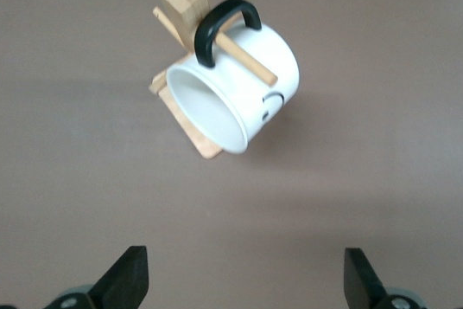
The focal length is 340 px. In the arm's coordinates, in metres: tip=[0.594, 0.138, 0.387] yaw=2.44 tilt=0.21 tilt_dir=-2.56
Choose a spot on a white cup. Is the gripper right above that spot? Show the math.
White cup: pixel (228, 104)
Going straight down, the gripper lands at: (247, 203)
Offset right in the picture ≈ -0.013 m
Offset up in the picture ≈ 0.100 m
Picture right, in the arm's axes = (cos(yaw), sin(yaw)) = (cos(2.44), sin(2.44)) = (-0.764, 0.645)
Picture up, in the arm's axes = (-sin(yaw), cos(yaw)) = (-0.645, -0.764)
Move = offset right · picture right + offset up · picture up = -0.013 · (-0.764, 0.645) + 0.100 · (-0.645, -0.764) = (-0.055, -0.085) m
Target = tip + move = (0.594, 0.138) + (-0.055, -0.085) = (0.539, 0.053) m
Length of the move = √((-0.055)² + (-0.085)²) = 0.101 m
Lined up (within 0.02 m)? 0.101 ≥ 0.02, so no
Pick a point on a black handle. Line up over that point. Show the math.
Black handle: pixel (209, 26)
Going straight down, the gripper lands at: (247, 203)
Offset right in the picture ≈ -0.026 m
Offset up in the picture ≈ 0.151 m
Picture right, in the arm's axes = (cos(yaw), sin(yaw)) = (cos(2.44), sin(2.44)) = (-0.764, 0.645)
Picture up, in the arm's axes = (-sin(yaw), cos(yaw)) = (-0.645, -0.764)
Move = offset right · picture right + offset up · picture up = -0.026 · (-0.764, 0.645) + 0.151 · (-0.645, -0.764) = (-0.078, -0.132) m
Target = tip + move = (0.594, 0.138) + (-0.078, -0.132) = (0.516, 0.006) m
Length of the move = √((-0.078)² + (-0.132)²) = 0.153 m
Lined up before the move (within 0.02 m)? 0.153 ≥ 0.02, so no
